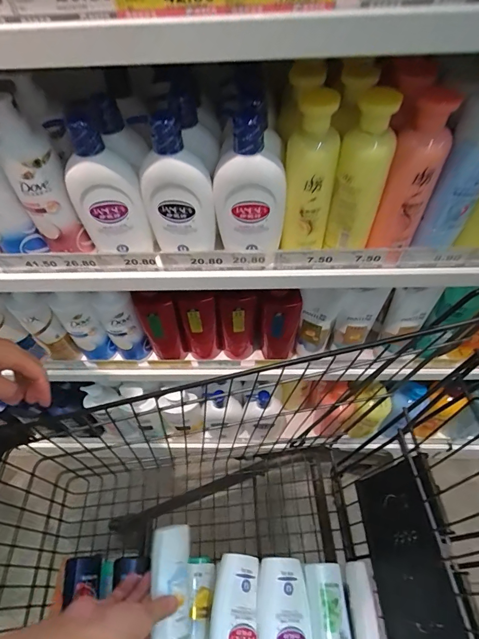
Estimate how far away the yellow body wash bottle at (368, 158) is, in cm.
45.9
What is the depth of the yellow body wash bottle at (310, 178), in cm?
46.0
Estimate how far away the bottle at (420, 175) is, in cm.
45.8
